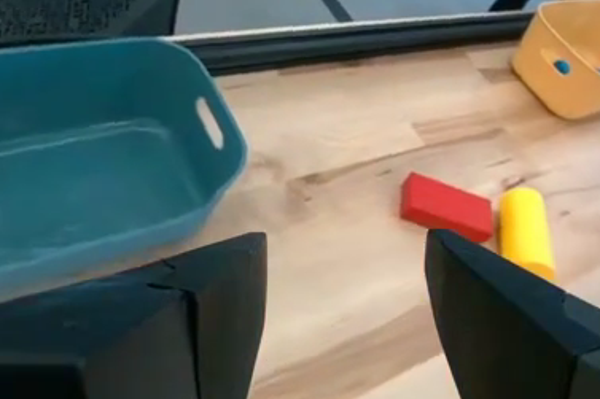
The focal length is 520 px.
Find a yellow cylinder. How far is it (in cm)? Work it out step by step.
Pixel: (524, 237)
Endpoints: (501, 239), (548, 232)
Apparent size = √((548 − 501)² + (239 − 232)²) = 48 px
True size ≈ 3.0 cm
Depth = focal length × true size / apparent size = 520 × 3.0 / 48 = 32.5 cm
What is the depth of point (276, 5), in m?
1.851
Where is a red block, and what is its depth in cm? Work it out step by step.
Pixel: (440, 205)
Endpoints: (401, 193), (492, 224)
Apparent size = √((492 − 401)² + (224 − 193)²) = 96 px
True size ≈ 6.3 cm
Depth = focal length × true size / apparent size = 520 × 6.3 / 96 = 34.1 cm
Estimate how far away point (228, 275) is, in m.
0.080
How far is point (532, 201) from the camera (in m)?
0.348
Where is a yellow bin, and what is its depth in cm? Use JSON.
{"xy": [576, 58], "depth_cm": 43.1}
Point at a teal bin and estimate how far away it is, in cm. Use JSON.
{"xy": [43, 159], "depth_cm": 28.1}
